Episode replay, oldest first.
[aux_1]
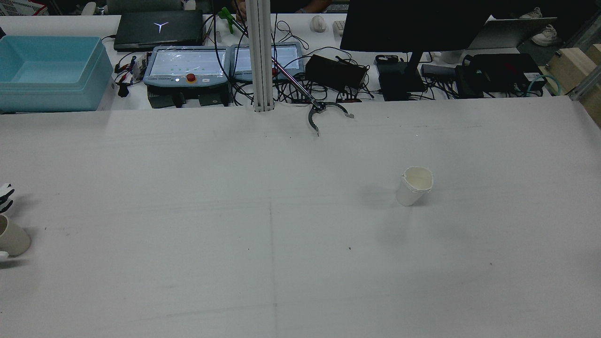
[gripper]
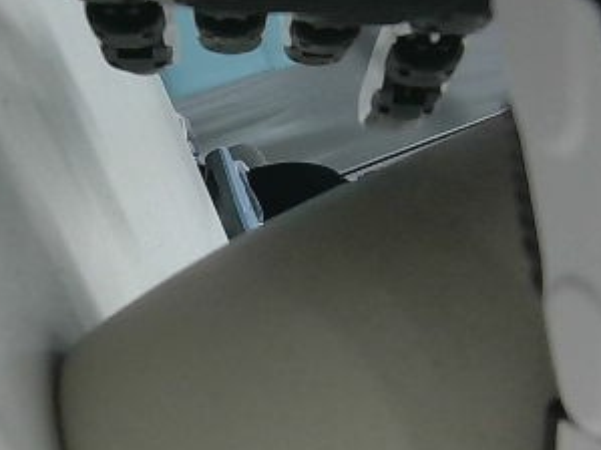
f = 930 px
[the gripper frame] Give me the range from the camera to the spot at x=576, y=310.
0.087 m.

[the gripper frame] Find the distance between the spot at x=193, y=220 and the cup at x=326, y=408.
0.367 m.

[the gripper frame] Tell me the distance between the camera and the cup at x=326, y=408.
0.127 m.

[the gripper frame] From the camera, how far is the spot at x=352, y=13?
0.098 m.

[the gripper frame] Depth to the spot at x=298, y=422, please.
0.128 m.

